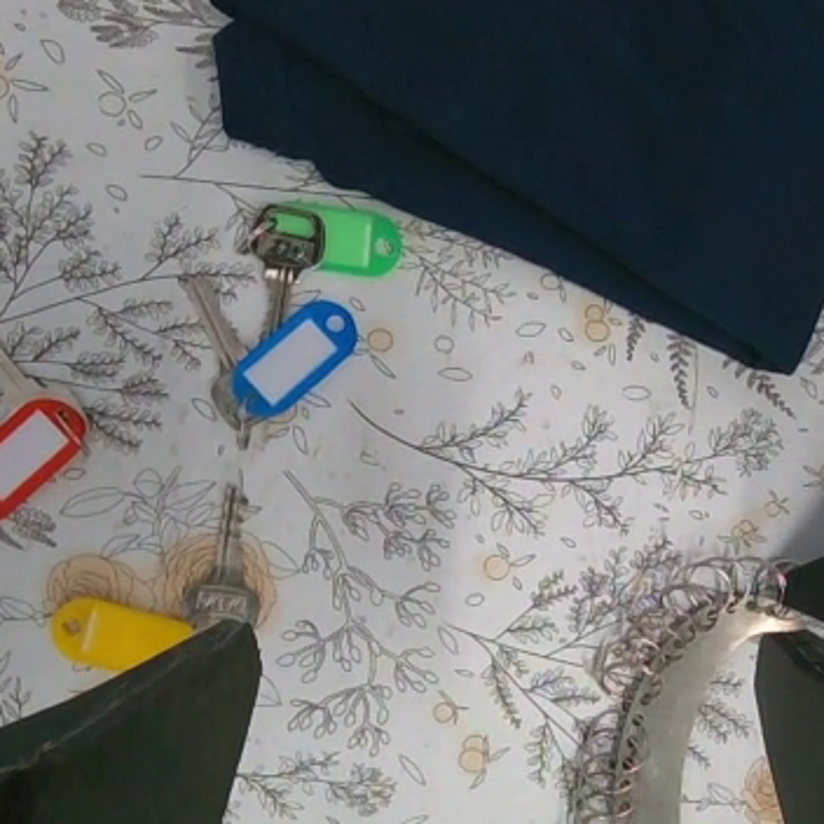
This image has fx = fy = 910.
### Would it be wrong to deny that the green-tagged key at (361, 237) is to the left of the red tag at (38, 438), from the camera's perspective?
no

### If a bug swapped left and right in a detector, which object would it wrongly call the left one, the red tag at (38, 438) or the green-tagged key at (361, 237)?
the green-tagged key

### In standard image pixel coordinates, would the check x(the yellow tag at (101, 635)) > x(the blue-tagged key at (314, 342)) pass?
no

